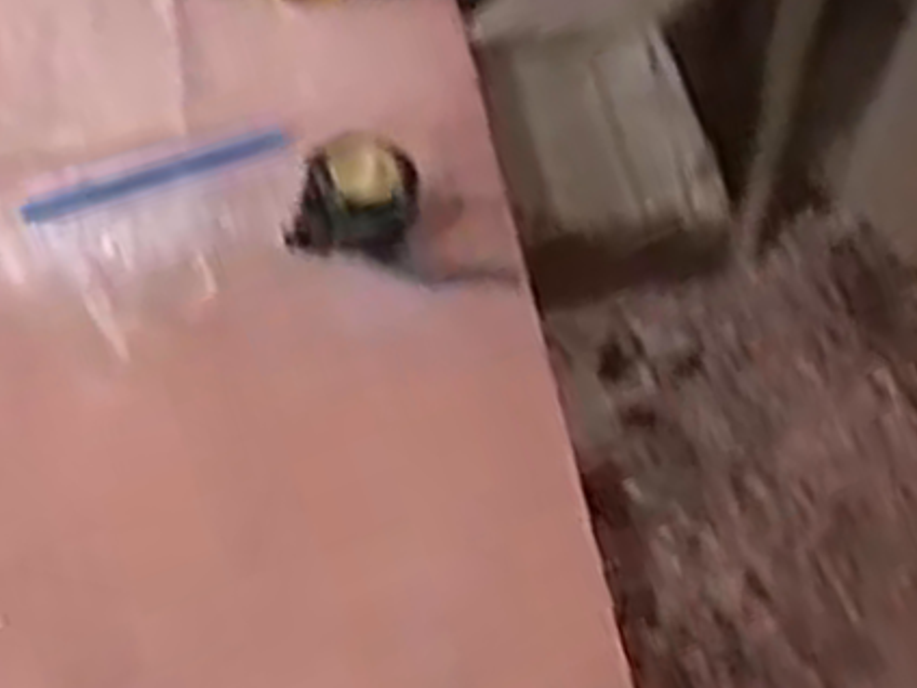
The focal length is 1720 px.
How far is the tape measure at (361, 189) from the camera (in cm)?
87.7
